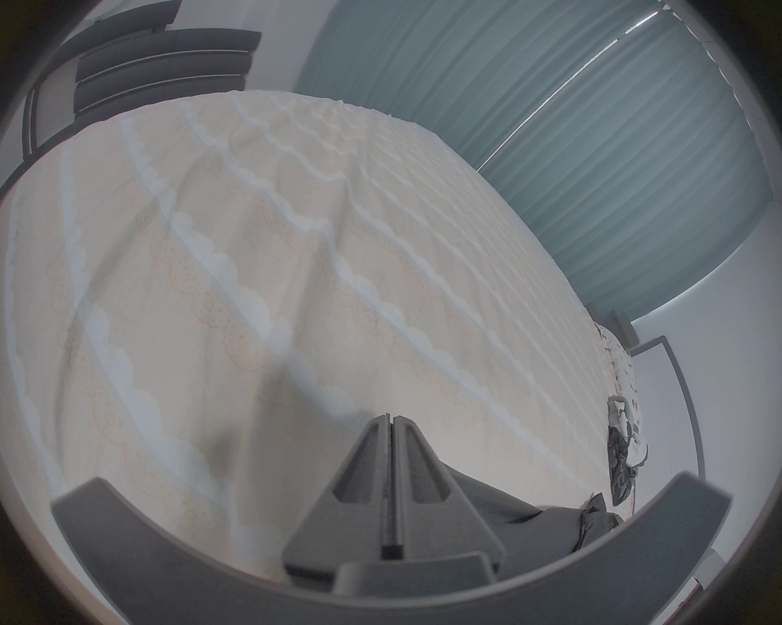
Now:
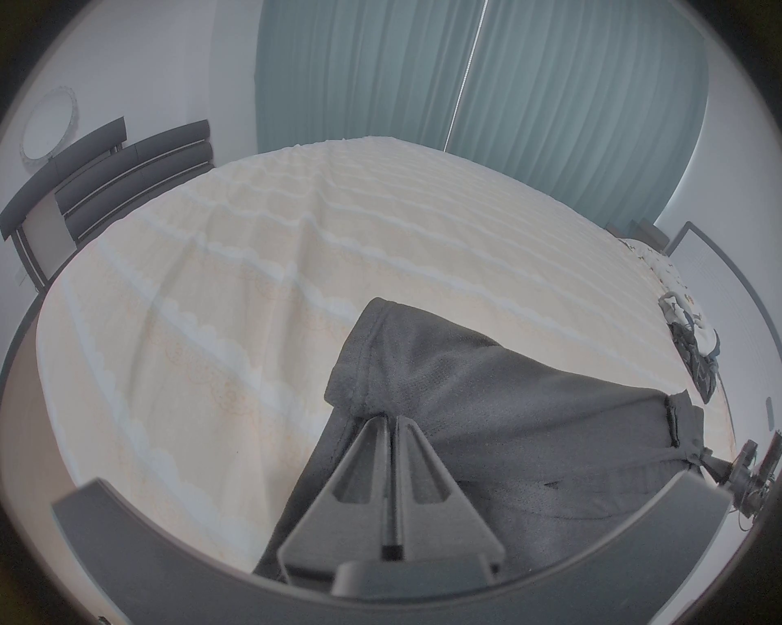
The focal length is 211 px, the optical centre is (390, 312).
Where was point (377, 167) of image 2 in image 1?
[416, 169]
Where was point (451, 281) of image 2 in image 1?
[461, 376]
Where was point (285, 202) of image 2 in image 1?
[299, 178]
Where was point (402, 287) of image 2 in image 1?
[413, 380]
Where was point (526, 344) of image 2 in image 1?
[503, 460]
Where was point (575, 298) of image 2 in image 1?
[552, 403]
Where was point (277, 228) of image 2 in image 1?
[277, 222]
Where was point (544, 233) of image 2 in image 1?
[545, 312]
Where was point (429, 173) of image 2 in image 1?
[464, 200]
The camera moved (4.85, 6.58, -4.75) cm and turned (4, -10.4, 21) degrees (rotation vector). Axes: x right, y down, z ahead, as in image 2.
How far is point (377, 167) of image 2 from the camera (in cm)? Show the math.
Match in image 1: (416, 169)
Lens distortion: too large to triangulate
Estimated depth ~ 43.4 cm
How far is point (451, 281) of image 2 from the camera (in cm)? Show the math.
Match in image 1: (461, 376)
Lens distortion: small
Corrected for the turn = (461, 376) rotated by (-4, 10.4, -21) degrees = (532, 358)
Disparity in x = 532 - 451 = 81 px
Pixels from centre = 532 - 390 = 142 px
Depth = (focal length * move right - pixels from centre * move ahead) / disparity = (211 * 4.85 - 142 * (-4.75)) / 81 = (1023.35 - (-674.5)) / 81 = 1697.85 / 81 = 21.0 cm
